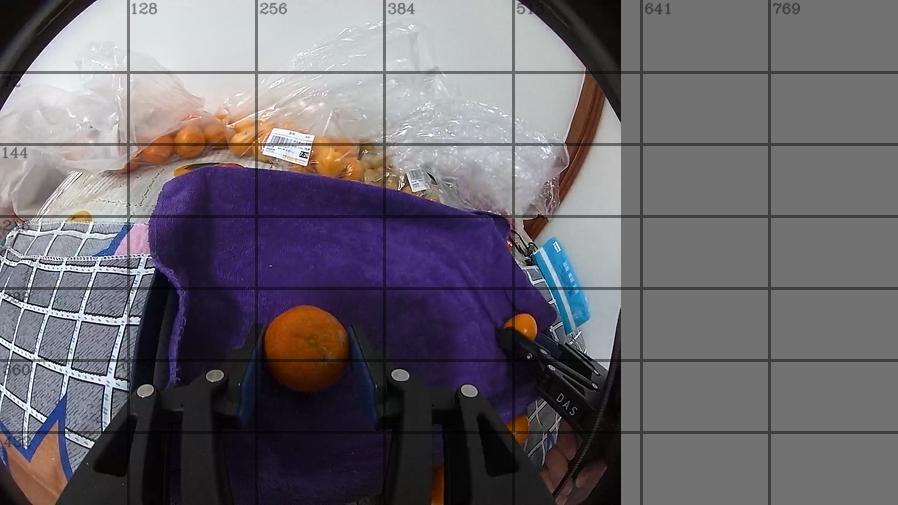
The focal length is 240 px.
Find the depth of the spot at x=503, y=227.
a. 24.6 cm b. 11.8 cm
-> a
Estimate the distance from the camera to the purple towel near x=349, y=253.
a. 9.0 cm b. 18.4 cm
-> b
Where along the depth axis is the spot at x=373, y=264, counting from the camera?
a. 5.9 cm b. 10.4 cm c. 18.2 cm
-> c
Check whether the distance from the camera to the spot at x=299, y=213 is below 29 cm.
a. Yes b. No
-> a
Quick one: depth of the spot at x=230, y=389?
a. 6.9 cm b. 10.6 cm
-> a
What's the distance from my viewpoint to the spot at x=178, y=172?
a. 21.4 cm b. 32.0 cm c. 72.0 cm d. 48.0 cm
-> a
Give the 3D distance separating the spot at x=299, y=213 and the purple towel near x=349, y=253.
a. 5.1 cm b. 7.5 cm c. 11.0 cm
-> a
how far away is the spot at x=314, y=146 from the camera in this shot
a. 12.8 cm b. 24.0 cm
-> b
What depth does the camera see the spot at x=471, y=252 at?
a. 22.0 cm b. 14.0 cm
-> a
